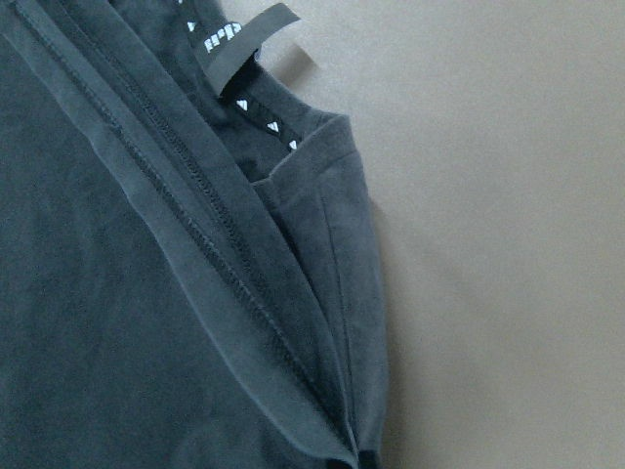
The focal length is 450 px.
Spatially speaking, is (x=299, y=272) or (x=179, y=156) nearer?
(x=299, y=272)

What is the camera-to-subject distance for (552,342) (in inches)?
7.58

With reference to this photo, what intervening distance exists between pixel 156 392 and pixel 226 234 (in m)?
0.081

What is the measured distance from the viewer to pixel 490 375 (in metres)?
0.194

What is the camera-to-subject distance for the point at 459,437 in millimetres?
192

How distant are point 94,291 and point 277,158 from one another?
11.3cm

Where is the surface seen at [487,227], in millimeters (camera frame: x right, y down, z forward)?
(79, -3, 205)

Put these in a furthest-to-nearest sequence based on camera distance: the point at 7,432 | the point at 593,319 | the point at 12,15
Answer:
1. the point at 12,15
2. the point at 7,432
3. the point at 593,319

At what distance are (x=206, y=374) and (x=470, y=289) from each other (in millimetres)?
126

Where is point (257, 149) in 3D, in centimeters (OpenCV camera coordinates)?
(-2.8, -4.1, 22.5)

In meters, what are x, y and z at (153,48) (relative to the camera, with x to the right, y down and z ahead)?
(-0.085, -0.099, 0.241)

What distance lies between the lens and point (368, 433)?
0.586ft

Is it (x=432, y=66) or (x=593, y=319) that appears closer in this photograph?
(x=593, y=319)

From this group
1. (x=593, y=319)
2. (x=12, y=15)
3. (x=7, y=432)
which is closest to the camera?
(x=593, y=319)

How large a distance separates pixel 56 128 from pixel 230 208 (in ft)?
0.384

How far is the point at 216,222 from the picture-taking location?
0.689 feet

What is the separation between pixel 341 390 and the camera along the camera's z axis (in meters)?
0.181

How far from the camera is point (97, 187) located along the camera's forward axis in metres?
0.234

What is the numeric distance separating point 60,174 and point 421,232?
0.190 m

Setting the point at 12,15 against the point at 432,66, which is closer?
the point at 432,66

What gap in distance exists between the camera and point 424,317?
0.665ft

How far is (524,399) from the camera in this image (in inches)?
7.50
